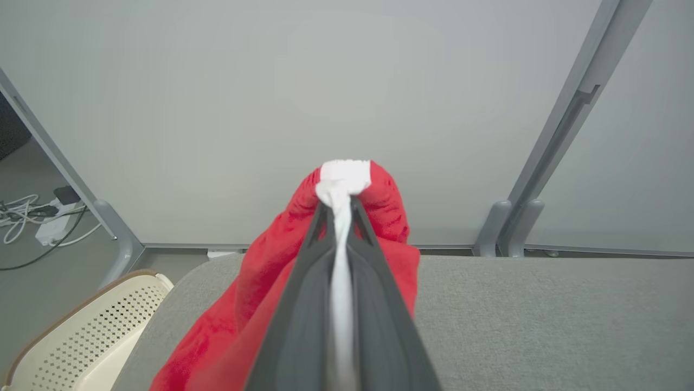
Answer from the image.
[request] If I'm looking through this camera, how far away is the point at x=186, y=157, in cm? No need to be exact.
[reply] 56
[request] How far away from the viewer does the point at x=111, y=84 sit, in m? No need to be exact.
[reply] 0.46
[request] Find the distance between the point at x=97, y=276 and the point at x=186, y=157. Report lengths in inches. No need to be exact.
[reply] 18
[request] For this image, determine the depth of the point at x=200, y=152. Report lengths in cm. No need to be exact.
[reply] 55
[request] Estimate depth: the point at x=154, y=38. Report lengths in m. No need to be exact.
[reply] 0.41
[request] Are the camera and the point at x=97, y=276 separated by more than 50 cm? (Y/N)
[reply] Y.
